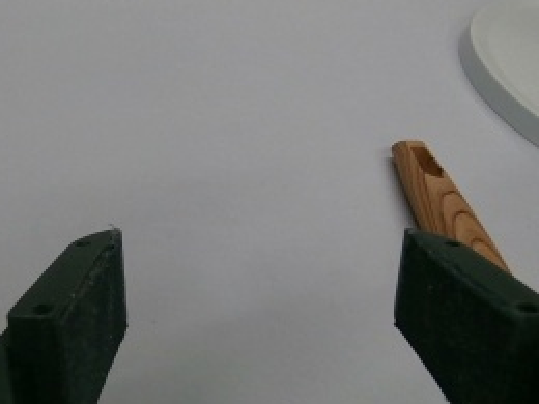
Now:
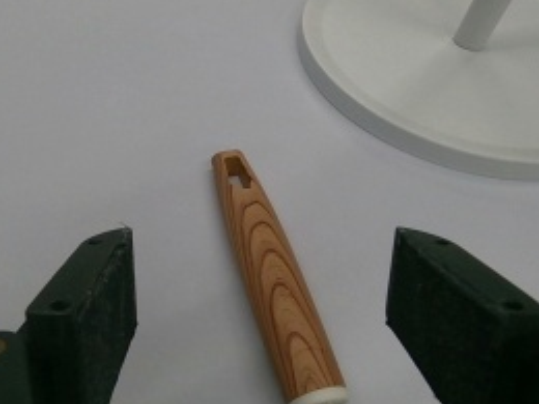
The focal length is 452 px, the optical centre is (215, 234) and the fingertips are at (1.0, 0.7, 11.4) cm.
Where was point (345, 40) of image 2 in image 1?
[515, 59]
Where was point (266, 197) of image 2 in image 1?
[457, 190]
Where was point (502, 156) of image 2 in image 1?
out of view
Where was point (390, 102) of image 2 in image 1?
out of view
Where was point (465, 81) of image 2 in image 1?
out of view
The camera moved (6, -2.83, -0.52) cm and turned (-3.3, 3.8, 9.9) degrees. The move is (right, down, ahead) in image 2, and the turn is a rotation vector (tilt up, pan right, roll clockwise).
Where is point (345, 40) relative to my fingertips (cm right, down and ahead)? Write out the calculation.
Match in image 1: (515, 59)
Lens distortion: small
Without the rotation = (515, 59) rotated by (3.3, -3.8, -9.9) degrees = (445, -10)
Parallax in x = 445 − 345 = 100 px
Pixels from centre = 445 − 215 = 230 px
Depth = (focal length × move right − pixels from centre × move ahead) / parallax = (452 × 6 − 230 × (-0.52)) / 100 = (2712 − (-119.6)) / 100 = 2831.6 / 100 = 28.3 cm
Right of the camera ≈ 8.2 cm
Down from the camera ≈ -12.3 cm
Offset = (right, down, depth) − fingertips = (8.2, -12.3, 28.3) − (1.0, 0.7, 11.4) = (7.2, -13.0, 16.9) cm
Between the fingers? no
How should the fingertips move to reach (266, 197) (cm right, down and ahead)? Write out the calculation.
Match in image 1: (457, 190)
Lens distortion: small
Without the rotation = (457, 190) rotated by (3.3, -3.8, -9.9) degrees = (409, 128)
Parallax in x = 409 − 266 = 143 px
Pixels from centre = 409 − 215 = 194 px
Depth = (focal length × move right − pixels from centre × move ahead) / parallax = (452 × 6 − 194 × (-0.52)) / 143 = (2712 − (-100.88)) / 143 = 2812.88 / 143 = 19.7 cm
Right of the camera = (x − centre x) × depth / focal length = (266 − 215) × 19.7 / 452 = 2.2 cm
Down from the camera = (y − centre y) × depth / focal length = (197 − 234) × 19.7 / 452 = -1.6 cm
Offset = (right, down, depth) − fingertips = (2.2, -1.6, 19.7) − (1.0, 0.7, 11.4) = (1.2, -2.3, 8.3) cm
Between the fingers? no
